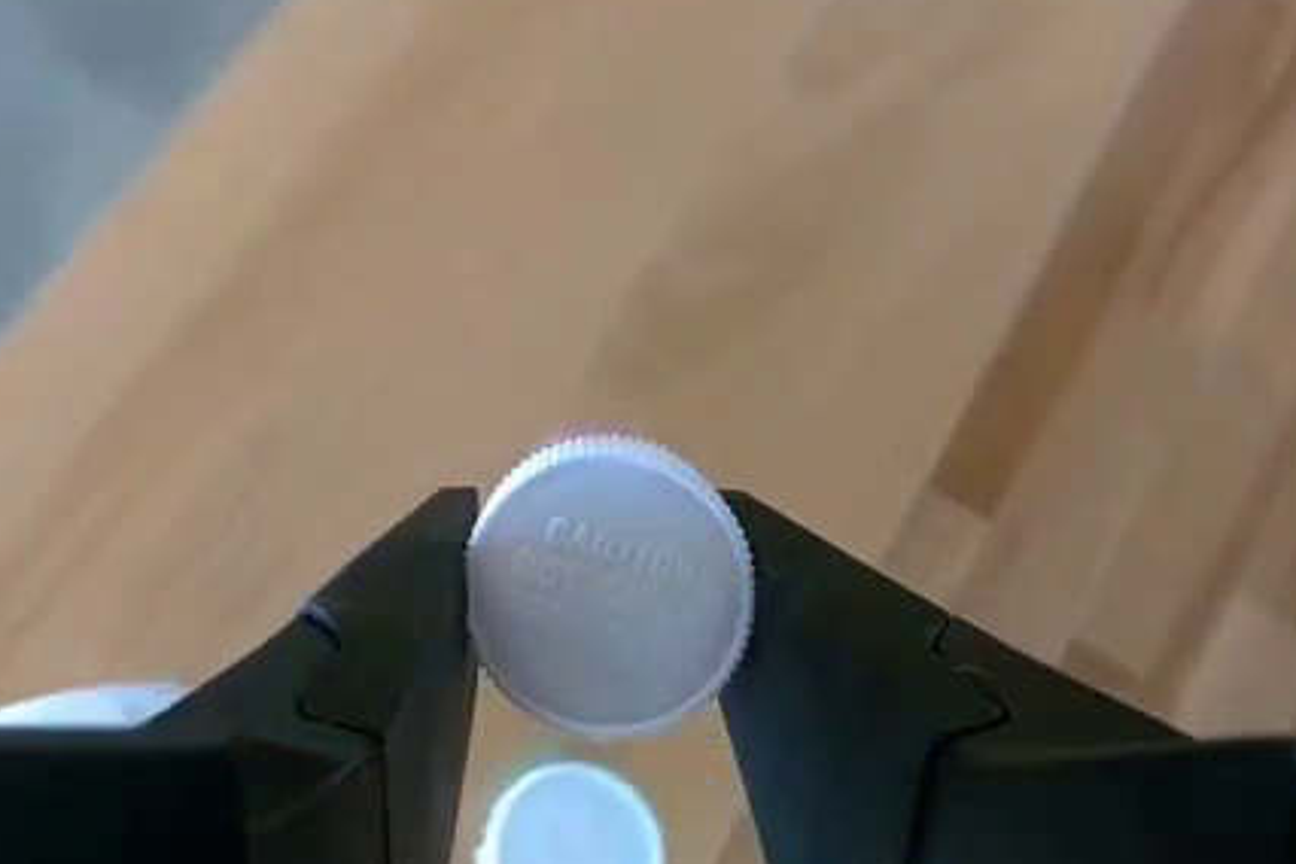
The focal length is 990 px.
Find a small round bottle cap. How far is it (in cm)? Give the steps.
Location: (609, 567)
Edges: (602, 435), (618, 733)
Span in the image = √((618 − 602)² + (733 − 435)²) = 298 px
True span ≈ 2.7 cm
Distance = focal length × true span ÷ span in the image = 990 × 2.7 ÷ 298 = 9.0 cm
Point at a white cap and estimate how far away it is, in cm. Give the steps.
Location: (576, 850)
Edges: (485, 833), (661, 833)
Span in the image = 661 − 485 = 176 px
True span ≈ 2.7 cm
Distance = focal length × true span ÷ span in the image = 990 × 2.7 ÷ 176 = 15.2 cm
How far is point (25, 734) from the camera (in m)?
0.04
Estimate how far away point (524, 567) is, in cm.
9.3
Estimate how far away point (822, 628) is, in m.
0.07
